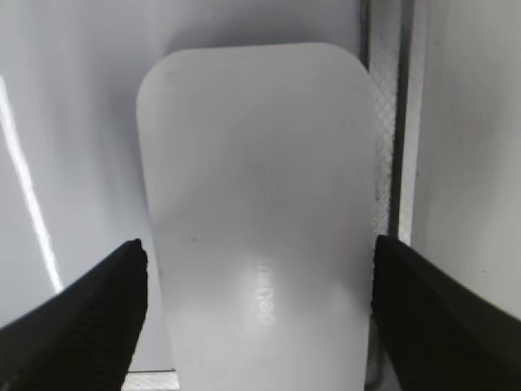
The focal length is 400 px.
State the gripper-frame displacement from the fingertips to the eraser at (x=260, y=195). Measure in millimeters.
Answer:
right 1 mm, up 23 mm and forward 1 mm
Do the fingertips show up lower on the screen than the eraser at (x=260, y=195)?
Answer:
yes
